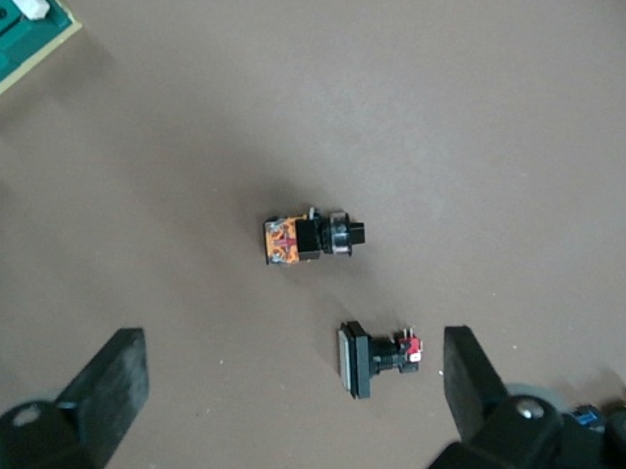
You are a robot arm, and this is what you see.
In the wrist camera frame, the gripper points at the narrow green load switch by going up.
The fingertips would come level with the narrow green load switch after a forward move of 21.4 centimetres.
